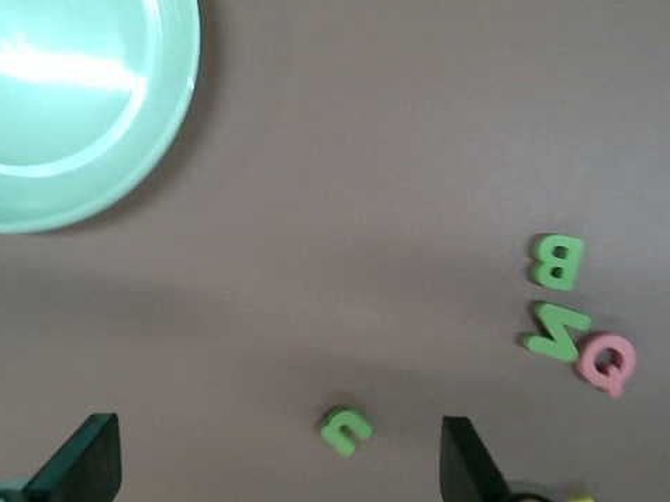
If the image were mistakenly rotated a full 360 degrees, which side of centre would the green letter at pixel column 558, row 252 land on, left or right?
Right
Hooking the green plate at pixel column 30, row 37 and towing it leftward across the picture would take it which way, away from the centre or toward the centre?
Away from the centre
